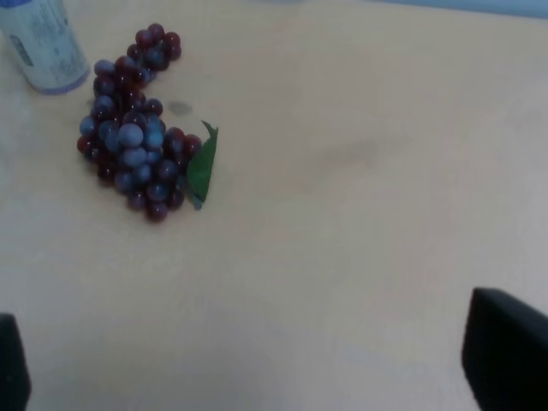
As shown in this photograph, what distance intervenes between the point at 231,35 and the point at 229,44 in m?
0.016

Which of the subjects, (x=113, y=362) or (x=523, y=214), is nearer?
(x=113, y=362)

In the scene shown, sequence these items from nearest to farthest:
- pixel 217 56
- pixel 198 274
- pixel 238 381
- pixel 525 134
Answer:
pixel 238 381
pixel 198 274
pixel 525 134
pixel 217 56

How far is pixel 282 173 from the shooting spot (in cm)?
47.4

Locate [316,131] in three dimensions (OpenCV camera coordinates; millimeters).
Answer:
(36, -81, 503)

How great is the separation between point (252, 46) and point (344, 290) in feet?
1.016

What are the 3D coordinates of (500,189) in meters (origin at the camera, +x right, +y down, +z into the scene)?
(0.190, -0.023, 0.455)

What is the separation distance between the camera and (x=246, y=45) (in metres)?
0.580

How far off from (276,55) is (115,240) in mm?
268

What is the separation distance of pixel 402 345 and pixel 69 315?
0.249 metres

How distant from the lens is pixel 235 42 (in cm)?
58.3

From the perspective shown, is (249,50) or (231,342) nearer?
(231,342)

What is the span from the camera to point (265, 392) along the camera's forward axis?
0.363 meters

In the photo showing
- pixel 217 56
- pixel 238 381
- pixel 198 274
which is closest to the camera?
pixel 238 381

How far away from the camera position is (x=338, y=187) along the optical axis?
0.463 m

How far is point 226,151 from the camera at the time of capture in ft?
1.613

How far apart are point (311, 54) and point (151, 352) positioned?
35.3 centimetres

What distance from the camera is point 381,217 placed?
443mm

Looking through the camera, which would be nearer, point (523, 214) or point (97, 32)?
point (523, 214)

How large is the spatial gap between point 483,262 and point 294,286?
149 millimetres

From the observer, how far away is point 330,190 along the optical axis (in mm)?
461

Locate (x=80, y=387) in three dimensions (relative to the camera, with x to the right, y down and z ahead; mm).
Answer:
(-139, 119, 370)

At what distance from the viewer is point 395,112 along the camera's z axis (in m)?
0.512
